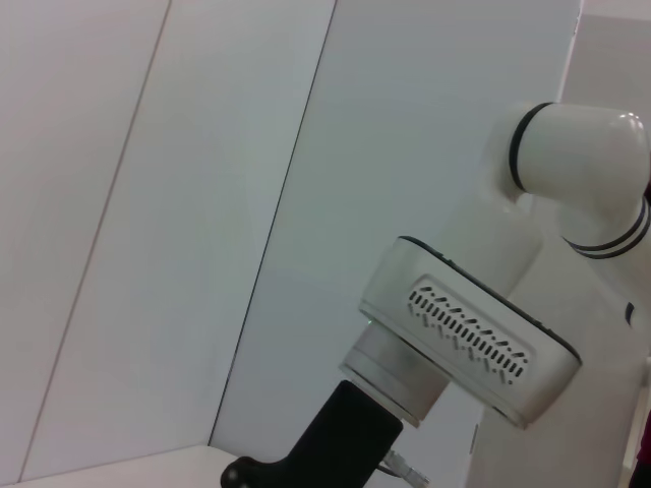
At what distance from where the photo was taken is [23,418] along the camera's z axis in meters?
0.62

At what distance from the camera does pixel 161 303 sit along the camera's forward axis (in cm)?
79.4

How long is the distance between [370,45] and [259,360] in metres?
0.55

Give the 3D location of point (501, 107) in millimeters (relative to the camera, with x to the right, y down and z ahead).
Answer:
(284, -217, 967)

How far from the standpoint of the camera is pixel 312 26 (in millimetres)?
1013

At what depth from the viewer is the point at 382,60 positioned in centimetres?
103.1

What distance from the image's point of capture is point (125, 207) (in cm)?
69.2

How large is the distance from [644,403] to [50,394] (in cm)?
152.3

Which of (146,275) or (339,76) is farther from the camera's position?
(339,76)

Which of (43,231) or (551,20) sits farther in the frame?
(551,20)

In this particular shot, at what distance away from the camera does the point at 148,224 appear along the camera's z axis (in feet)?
2.41

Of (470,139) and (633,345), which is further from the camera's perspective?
(633,345)

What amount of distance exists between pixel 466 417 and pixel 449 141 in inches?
16.61

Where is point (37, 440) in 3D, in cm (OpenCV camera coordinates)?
(-29.2, 20.2, 64.9)

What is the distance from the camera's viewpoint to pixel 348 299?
982 mm

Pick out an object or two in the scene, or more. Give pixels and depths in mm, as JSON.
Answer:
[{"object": "pale panelled wall", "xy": [154, 202], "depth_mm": 736}]

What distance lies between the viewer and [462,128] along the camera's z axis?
978mm

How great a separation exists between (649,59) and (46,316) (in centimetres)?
178.6
